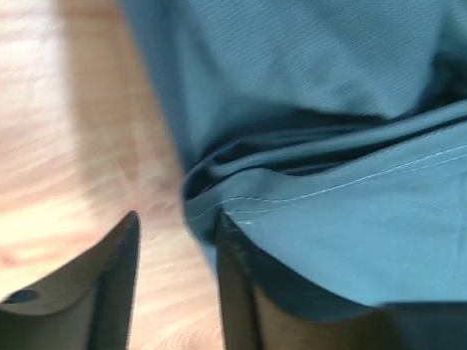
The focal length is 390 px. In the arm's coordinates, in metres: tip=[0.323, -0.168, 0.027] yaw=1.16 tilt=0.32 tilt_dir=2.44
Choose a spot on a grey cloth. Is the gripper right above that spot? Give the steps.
Grey cloth: pixel (319, 59)
Spot straight below the gripper: (173, 200)
Offset right in the picture ~ 0.037 m
Offset up in the picture ~ 0.066 m
Picture right, in the arm's axes = (cos(yaw), sin(yaw)) = (cos(1.16), sin(1.16)) = (0.399, 0.917)
Picture up, in the arm's axes = (-sin(yaw), cos(yaw)) = (-0.917, 0.399)
Move = offset right * picture right + offset up * picture up = 0.037 * (0.399, 0.917) + 0.066 * (-0.917, 0.399) = (-0.046, 0.060) m
Target = tip + move = (0.323, -0.168) + (-0.046, 0.060) = (0.277, -0.108) m
Length of the move = sqrt((-0.046)**2 + 0.060**2) = 0.076 m
Lined up (within 0.02 m)? 0.076 >= 0.02, so no
